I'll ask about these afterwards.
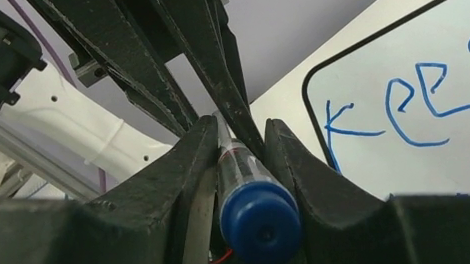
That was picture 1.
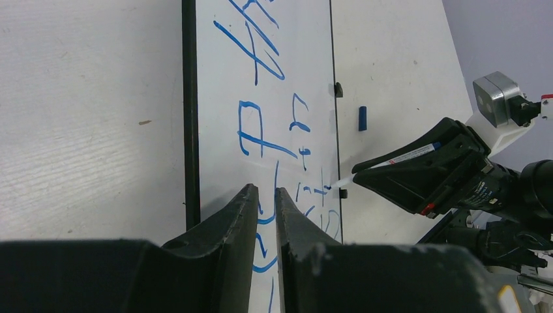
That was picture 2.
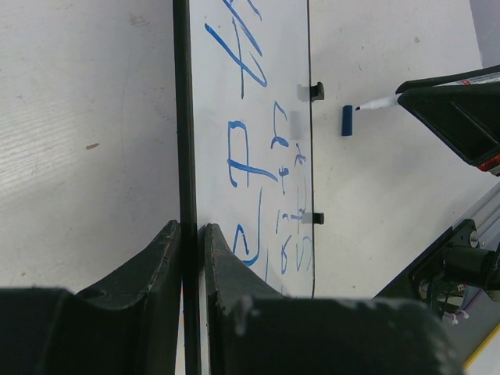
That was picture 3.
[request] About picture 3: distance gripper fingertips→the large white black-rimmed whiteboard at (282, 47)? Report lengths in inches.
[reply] 8.4 inches
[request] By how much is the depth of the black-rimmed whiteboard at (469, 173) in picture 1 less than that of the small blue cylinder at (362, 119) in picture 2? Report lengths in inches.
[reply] 5.6 inches
